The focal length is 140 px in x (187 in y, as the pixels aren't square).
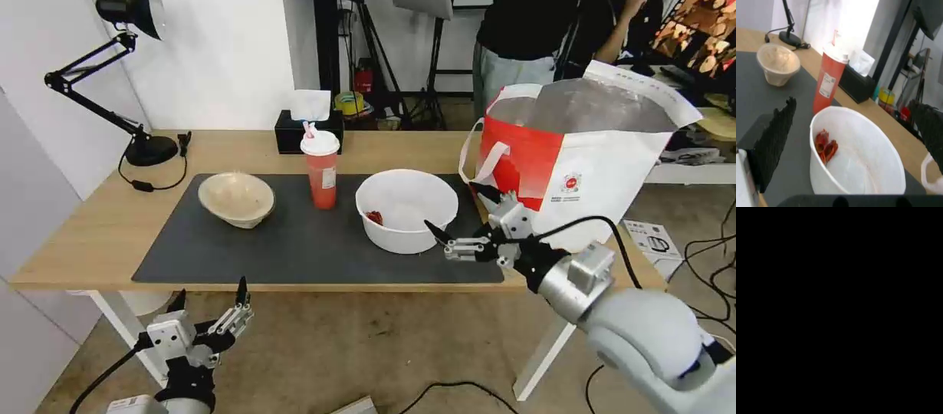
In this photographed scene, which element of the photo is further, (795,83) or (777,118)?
(795,83)

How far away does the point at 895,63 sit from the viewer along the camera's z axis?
4.474 feet

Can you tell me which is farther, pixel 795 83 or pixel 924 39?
pixel 924 39

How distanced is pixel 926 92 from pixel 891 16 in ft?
7.978

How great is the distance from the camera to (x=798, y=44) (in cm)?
91.5

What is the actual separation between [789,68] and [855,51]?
0.360 meters

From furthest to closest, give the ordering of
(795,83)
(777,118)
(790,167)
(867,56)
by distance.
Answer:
(867,56)
(795,83)
(790,167)
(777,118)

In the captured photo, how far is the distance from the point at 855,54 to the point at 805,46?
0.398m

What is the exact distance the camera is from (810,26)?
3.562 feet

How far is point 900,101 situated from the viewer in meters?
2.009

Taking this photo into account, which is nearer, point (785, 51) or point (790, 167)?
point (790, 167)

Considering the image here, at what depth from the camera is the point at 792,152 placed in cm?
36.1

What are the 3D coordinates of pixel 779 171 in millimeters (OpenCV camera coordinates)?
(-135, 115, 315)

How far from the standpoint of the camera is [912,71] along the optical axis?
2012mm

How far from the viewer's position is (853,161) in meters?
0.419

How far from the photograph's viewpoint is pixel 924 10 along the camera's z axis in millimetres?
793

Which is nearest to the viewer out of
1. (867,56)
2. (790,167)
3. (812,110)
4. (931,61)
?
(790,167)

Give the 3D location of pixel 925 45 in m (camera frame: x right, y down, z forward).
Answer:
(1.716, -0.860, 2.709)

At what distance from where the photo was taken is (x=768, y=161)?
0.079 meters

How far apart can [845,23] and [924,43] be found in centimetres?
249.6

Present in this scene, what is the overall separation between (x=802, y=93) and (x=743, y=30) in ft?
1.620

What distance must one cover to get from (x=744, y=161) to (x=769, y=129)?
1.9 centimetres

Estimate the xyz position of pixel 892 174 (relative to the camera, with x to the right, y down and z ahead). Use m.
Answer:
(0.131, 0.132, 0.341)
